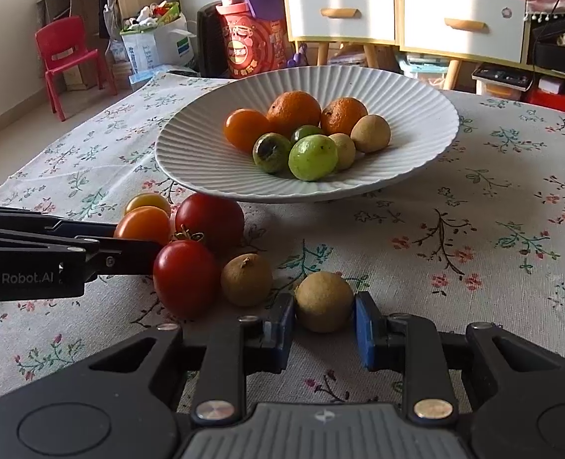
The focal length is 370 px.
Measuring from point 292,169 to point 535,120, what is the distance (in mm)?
244

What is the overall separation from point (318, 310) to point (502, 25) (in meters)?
1.050

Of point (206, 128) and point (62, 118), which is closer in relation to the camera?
point (206, 128)

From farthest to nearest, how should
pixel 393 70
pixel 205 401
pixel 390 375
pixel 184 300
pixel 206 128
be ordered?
pixel 393 70 > pixel 206 128 > pixel 184 300 > pixel 390 375 > pixel 205 401

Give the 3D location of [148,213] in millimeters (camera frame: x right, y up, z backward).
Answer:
(-77, 9, -202)

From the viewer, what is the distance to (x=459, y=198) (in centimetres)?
21.8

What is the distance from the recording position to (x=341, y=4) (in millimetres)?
987

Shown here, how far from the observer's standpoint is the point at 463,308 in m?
0.155

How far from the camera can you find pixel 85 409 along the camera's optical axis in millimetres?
54

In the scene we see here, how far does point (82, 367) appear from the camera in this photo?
0.067m

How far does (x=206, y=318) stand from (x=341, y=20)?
3.694 feet

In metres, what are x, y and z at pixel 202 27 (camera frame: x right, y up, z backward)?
(-0.325, 0.763, -1.242)

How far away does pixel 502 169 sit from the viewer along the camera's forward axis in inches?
9.10

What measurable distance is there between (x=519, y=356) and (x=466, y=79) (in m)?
1.179

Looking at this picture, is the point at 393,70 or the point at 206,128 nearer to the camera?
the point at 206,128

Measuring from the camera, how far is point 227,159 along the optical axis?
25.5cm

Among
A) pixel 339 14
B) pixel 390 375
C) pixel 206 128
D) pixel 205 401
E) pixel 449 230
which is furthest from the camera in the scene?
pixel 339 14

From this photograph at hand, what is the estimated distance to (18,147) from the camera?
1429mm

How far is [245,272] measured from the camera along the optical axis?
0.558 feet

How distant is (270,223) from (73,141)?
0.327 metres

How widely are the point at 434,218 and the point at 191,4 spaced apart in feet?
5.990

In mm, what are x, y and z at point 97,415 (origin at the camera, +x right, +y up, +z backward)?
(-33, -32, -53)

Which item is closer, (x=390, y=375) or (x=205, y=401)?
(x=205, y=401)
